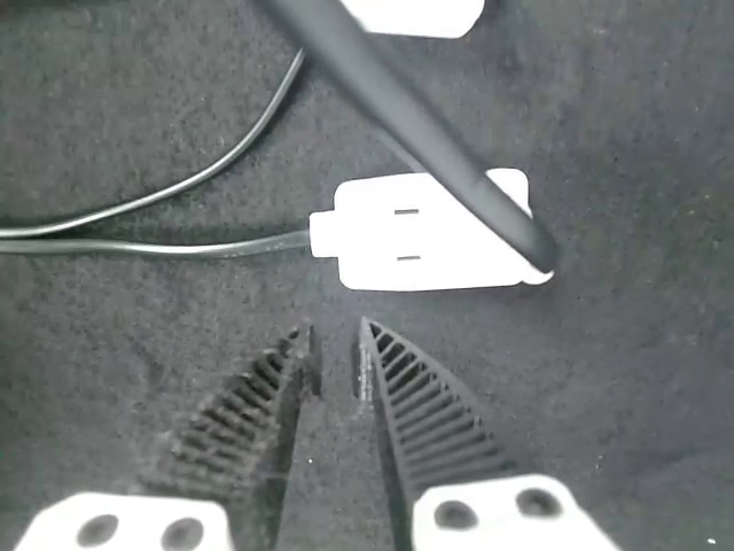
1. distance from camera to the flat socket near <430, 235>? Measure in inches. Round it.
5in from the camera.
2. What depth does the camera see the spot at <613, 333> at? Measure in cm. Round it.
Approximately 16cm.
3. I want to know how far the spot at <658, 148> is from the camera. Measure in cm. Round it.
Around 14cm.
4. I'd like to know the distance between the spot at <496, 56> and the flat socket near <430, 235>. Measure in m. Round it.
About 0.05m.
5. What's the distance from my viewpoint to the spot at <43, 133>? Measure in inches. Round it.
It's roughly 6in from the lens.
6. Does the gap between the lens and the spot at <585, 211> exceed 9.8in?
Nope
